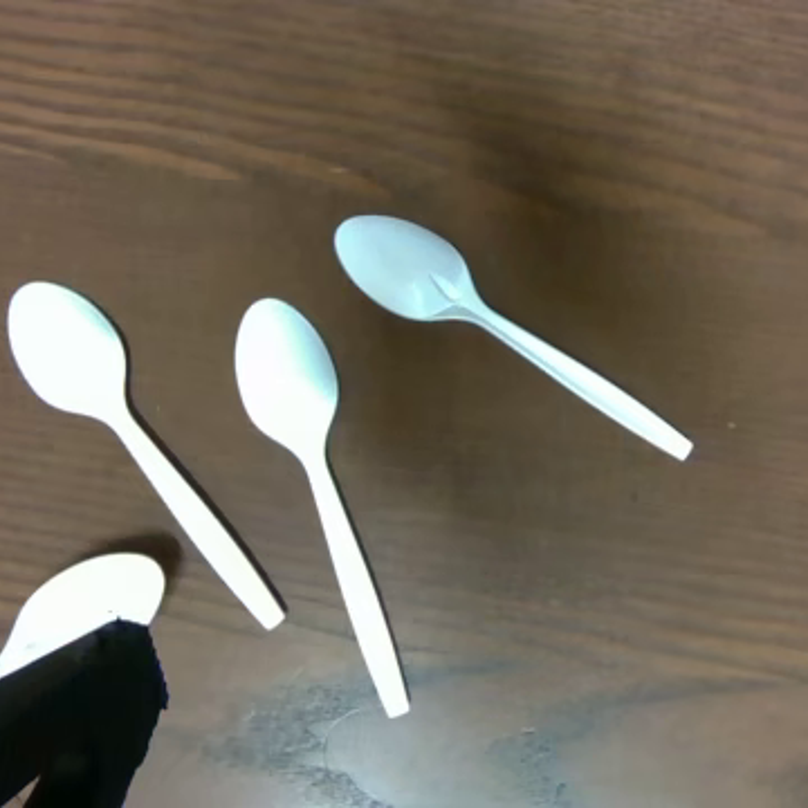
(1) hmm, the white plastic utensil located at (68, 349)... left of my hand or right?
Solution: left
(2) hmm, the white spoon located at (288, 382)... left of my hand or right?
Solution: left
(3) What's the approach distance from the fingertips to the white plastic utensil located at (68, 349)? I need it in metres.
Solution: around 0.194 m
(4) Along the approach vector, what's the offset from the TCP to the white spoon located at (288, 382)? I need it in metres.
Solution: around 0.189 m
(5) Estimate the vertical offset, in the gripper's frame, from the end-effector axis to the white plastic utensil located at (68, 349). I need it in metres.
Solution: 0.033 m down
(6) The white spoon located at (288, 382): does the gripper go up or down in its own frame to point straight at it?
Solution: down
